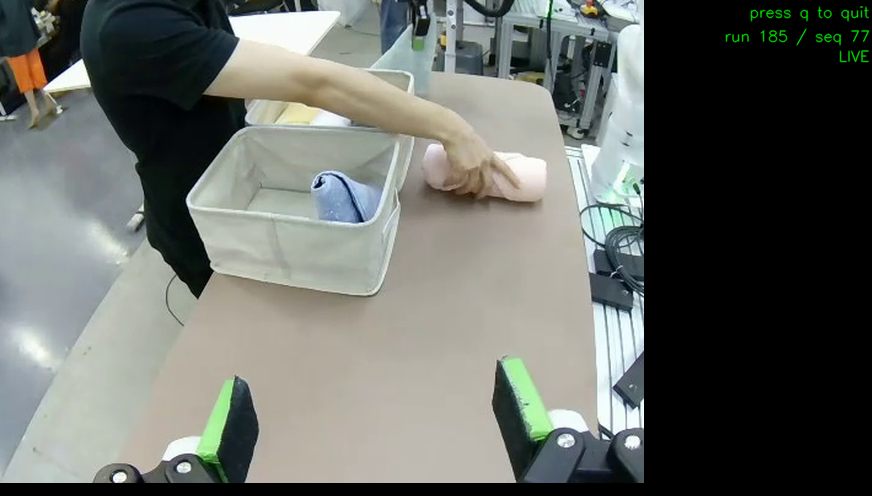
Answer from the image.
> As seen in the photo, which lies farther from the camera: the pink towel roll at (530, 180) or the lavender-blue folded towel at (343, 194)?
The pink towel roll
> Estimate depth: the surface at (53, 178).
268.1cm
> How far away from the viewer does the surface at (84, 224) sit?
228.3cm
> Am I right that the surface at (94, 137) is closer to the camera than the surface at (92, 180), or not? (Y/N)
N
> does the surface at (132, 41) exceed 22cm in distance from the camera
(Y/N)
Y
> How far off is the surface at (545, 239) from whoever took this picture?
68.1cm
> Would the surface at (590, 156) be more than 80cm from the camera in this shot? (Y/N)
Y
